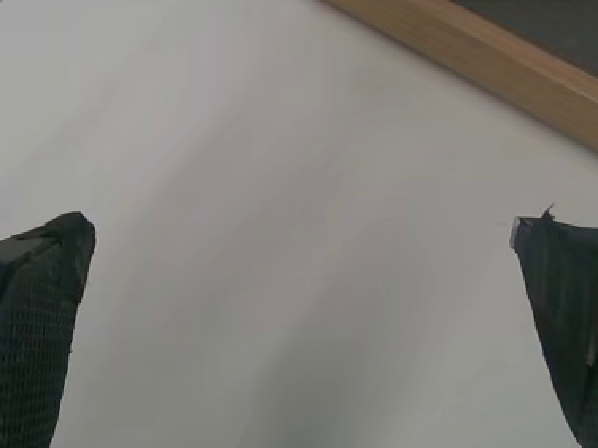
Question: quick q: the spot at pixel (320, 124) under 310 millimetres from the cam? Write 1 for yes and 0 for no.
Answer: 1

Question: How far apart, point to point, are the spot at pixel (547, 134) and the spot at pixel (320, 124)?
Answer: 81 millimetres

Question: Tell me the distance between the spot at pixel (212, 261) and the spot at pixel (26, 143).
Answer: 75 millimetres

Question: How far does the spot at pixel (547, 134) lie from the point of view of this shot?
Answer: 225 millimetres

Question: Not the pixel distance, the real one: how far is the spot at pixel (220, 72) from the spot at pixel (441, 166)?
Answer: 83 millimetres

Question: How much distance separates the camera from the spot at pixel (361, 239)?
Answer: 203 millimetres

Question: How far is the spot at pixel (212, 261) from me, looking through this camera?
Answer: 194 millimetres

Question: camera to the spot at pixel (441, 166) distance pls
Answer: 215 millimetres

